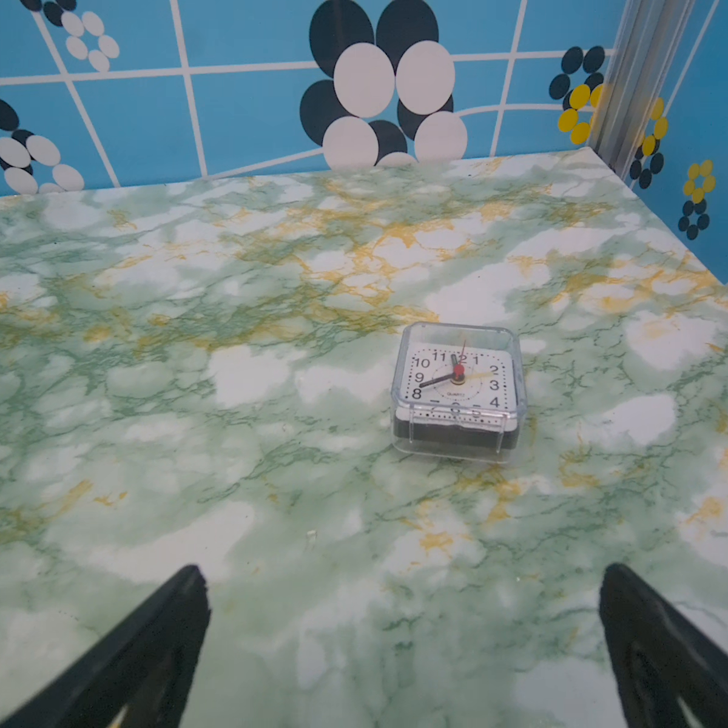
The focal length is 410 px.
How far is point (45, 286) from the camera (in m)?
0.275
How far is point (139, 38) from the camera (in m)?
0.329
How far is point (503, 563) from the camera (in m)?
0.162
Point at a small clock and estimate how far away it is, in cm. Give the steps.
Pixel: (457, 392)
Edge pixels: (393, 384), (525, 397)
Size in pixels = √((525 − 393)² + (397 − 384)²) = 133 px
Actual size ≈ 5.8 cm
Distance from the camera = focal length × actual size ÷ size in pixels = 410 × 5.8 ÷ 133 = 17.9 cm
